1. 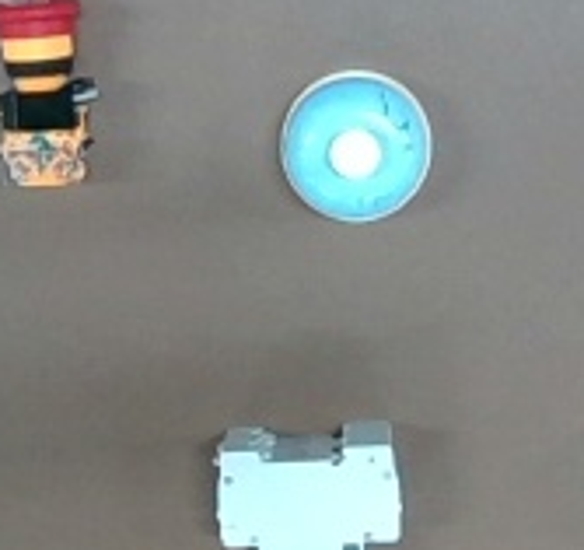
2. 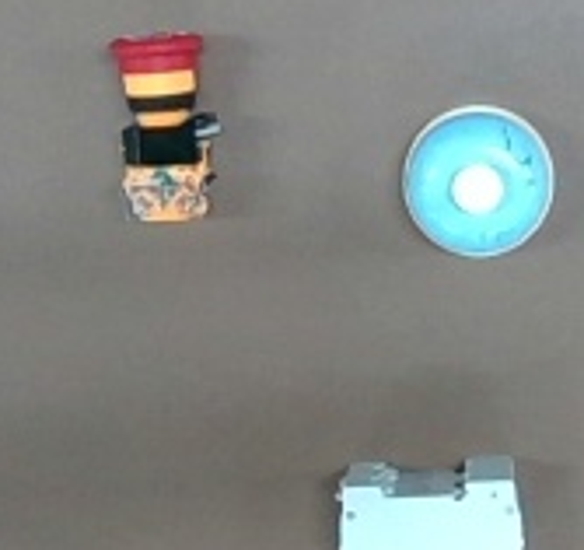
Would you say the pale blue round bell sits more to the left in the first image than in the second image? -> Yes.
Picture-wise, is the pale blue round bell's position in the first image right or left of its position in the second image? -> Left.
